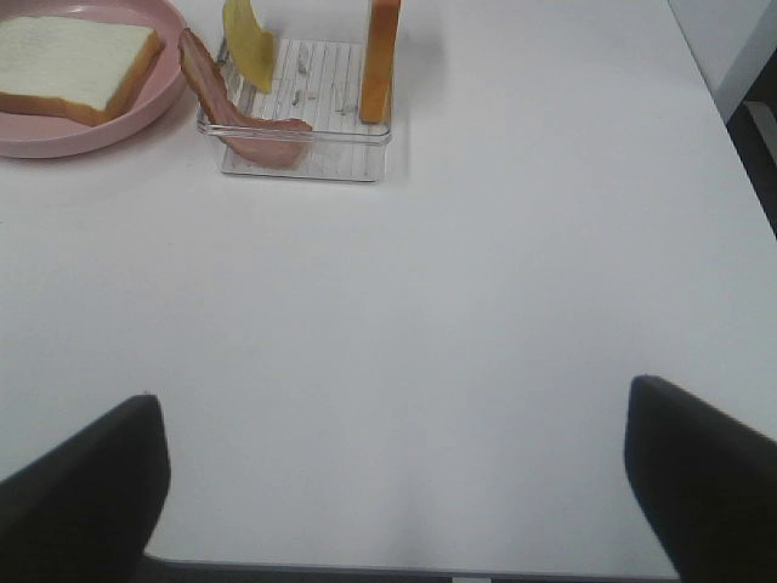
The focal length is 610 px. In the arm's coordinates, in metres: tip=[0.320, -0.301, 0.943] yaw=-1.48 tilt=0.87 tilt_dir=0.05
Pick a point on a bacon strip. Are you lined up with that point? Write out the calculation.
Bacon strip: at (284, 152)
Going straight down, the gripper lands at: (356, 536)
Offset right in the picture ≈ -0.057 m
Offset up in the picture ≈ 0.252 m
Picture right, in the arm's axes = (cos(yaw), sin(yaw)) = (cos(-1.48), sin(-1.48)) = (0.091, -0.996)
Picture up, in the arm's axes = (-sin(yaw), cos(yaw)) = (0.996, 0.091)
Move = offset right × picture right + offset up × picture up = -0.057 × (0.091, -0.996) + 0.252 × (0.996, 0.091) = (0.246, 0.080) m
Goal = tip + move = (0.320, -0.301) + (0.246, 0.080) = (0.566, -0.221) m
Length of the move = √(0.246² + 0.080²) = 0.259 m
Lined up (within 0.02 m)? 0.259 ≥ 0.02, so no
